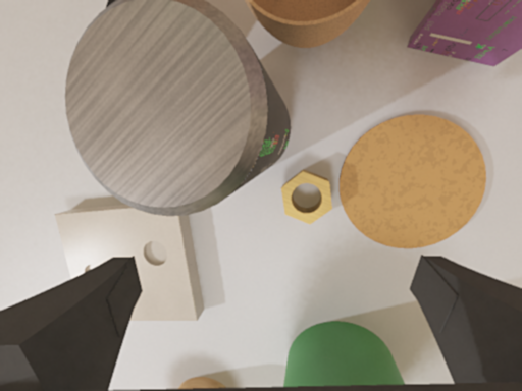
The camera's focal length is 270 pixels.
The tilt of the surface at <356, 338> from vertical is 2°.
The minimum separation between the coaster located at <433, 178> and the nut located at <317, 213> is 7 millimetres.
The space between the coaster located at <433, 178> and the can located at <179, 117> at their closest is 41 millimetres.
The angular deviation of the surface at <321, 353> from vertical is 2°.
